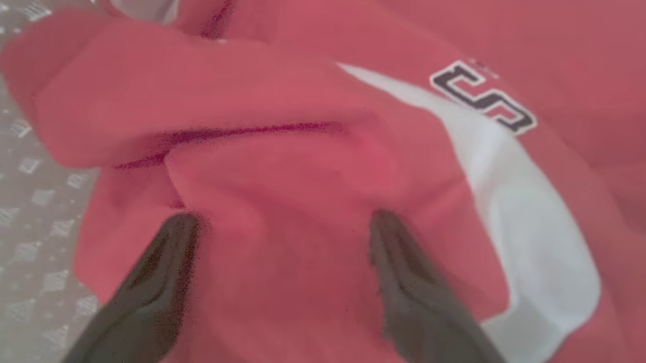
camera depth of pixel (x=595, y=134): 16 cm
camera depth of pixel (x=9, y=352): 12 cm
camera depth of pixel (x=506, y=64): 17 cm
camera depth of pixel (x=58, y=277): 14 cm
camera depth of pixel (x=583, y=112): 16 cm
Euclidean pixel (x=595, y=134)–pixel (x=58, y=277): 19 cm
